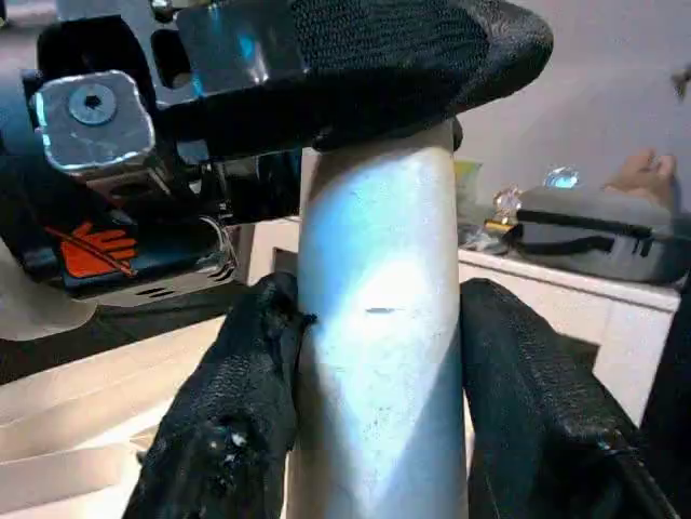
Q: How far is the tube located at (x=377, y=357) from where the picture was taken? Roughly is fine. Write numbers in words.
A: eighty-eight millimetres
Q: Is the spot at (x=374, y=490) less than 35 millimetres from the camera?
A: nope
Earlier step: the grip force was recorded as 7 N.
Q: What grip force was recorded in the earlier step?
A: The recorded grip force was 7 N.
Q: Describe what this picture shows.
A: Black robotic fingers hold a pale, tube-like object upright in a room, with a grey case on a white surface and part of a person's hand in the background.
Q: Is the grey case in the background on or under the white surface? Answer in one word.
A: On
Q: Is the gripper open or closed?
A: The gripper is closed around an object.
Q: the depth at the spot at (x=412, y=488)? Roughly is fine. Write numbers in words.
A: eighty-three millimetres
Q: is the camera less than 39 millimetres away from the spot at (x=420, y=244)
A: nope
